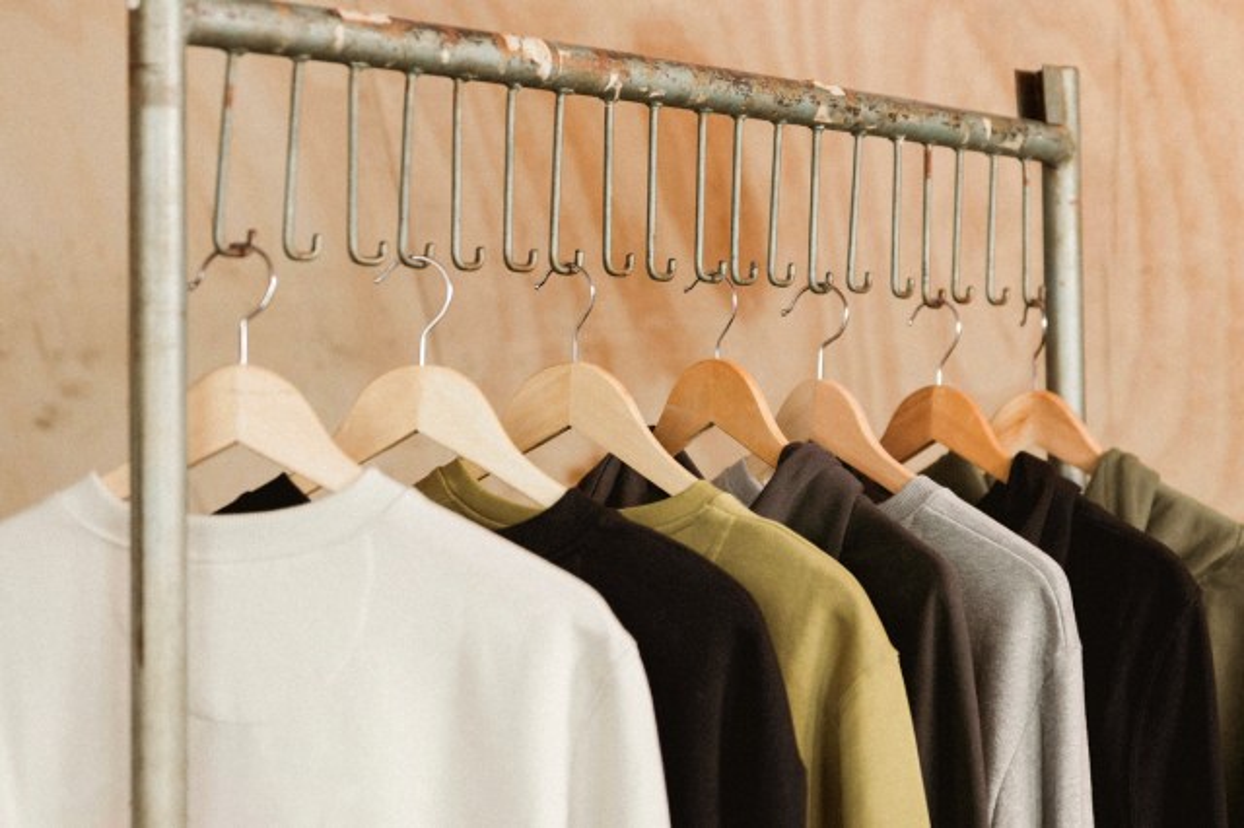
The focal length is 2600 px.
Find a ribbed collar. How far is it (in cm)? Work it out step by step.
Position in the image: (245, 527)
Edge pixels: (78, 519), (409, 492)
Apparent size = √((409 − 78)² + (519 − 492)²) = 332 px
Actual size ≈ 20.9 cm
Depth = focal length × actual size ÷ apparent size = 2600 × 20.9 ÷ 332 = 163.7 cm
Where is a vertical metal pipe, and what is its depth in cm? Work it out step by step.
Position in the image: (1062, 245)
Edge pixels: (1062, 67), (1081, 416)
Apparent size = √((1081 − 1062)² + (416 − 67)²) = 350 px
Actual size ≈ 28.7 cm
Depth = focal length × actual size ÷ apparent size = 2600 × 28.7 ÷ 350 = 213.2 cm
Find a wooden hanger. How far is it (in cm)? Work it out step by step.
Position in the image: (255, 411)
Edge pixels: (191, 282), (329, 488)
Apparent size = √((329 − 191)² + (488 − 282)²) = 248 px
Actual size ≈ 15.5 cm
Depth = focal length × actual size ÷ apparent size = 2600 × 15.5 ÷ 248 = 162.5 cm
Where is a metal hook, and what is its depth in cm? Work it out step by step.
Position in the image: (224, 168)
Edge pixels: (224, 255), (230, 53)
Apparent size = √((230 − 224)² + (255 − 53)²) = 202 px
Actual size ≈ 12.3 cm
Depth = focal length × actual size ÷ apparent size = 2600 × 12.3 ÷ 202 = 158.3 cm
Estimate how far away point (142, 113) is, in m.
1.541
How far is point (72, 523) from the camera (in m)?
1.642
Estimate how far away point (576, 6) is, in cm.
252.8
